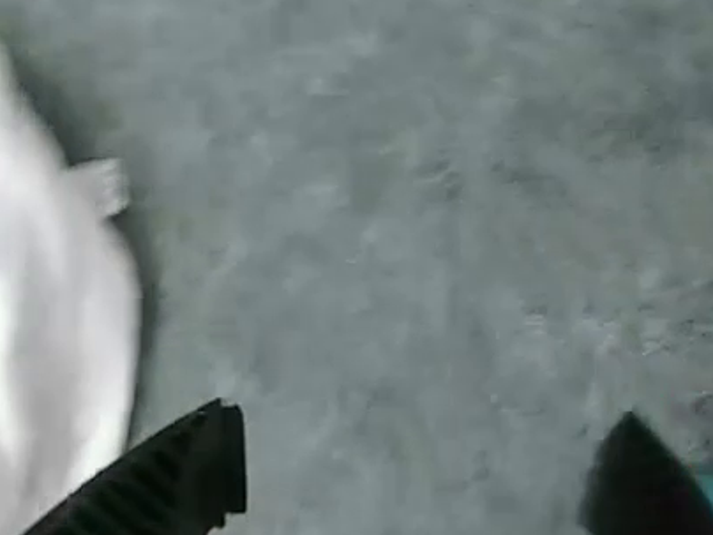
Q: How far away from the viewer does pixel [32, 119] sit?
A: Approximately 21.9 centimeters.
Q: Estimate how far pixel [295, 345] lies from pixel [170, 288] in the physical scene.
A: My estimate is 3.9 centimeters.
Q: Please report the distance between the lens and pixel [295, 345].
A: About 22.7 centimeters.
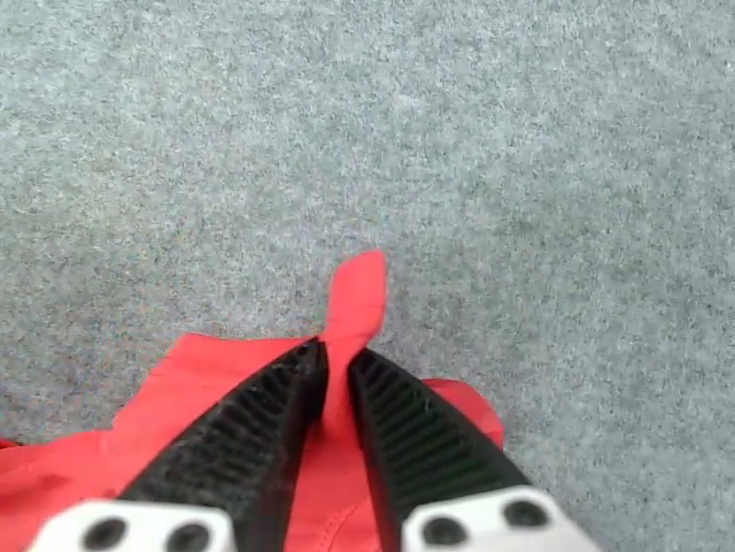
Q: How far away from the viewer does pixel [539, 442] sit?
A: Approximately 25.8 centimeters.
Q: Estimate how far pixel [200, 69] lies from pixel [494, 506] in the physical scene.
A: My estimate is 25.3 centimeters.
Q: Please report the distance between the lens and pixel [719, 216].
A: About 26.8 centimeters.
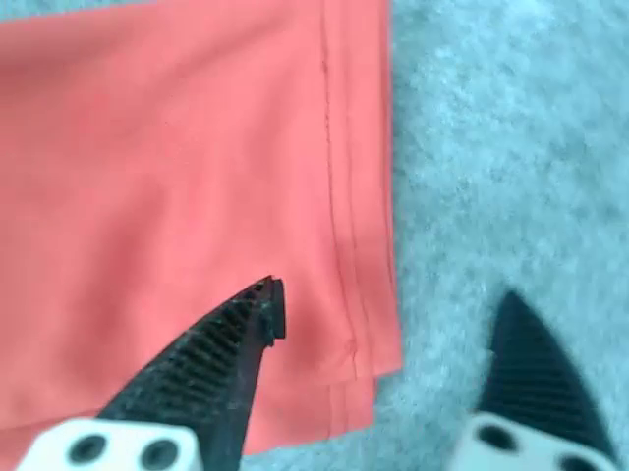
Q: How far away from the viewer does pixel [344, 81] sit?
A: Approximately 16.4 centimeters.
Q: Estimate how far pixel [395, 47] lies from pixel [176, 32] in the physical scene.
A: My estimate is 7.9 centimeters.
Q: Please report the distance between the lens and pixel [212, 17].
A: About 15.7 centimeters.
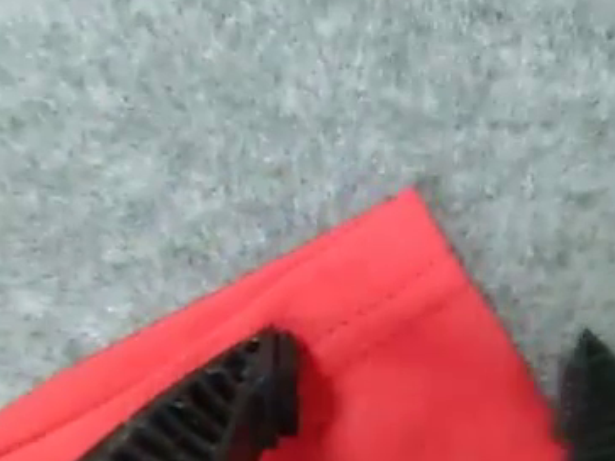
Q: How far away from the viewer does pixel [273, 409] sit?
A: Approximately 11.5 centimeters.
Q: Estimate how far pixel [505, 170] lies from pixel [273, 409] in the physical scene.
A: My estimate is 5.2 centimeters.
Q: Please report the distance between the lens and pixel [459, 61].
A: About 12.2 centimeters.
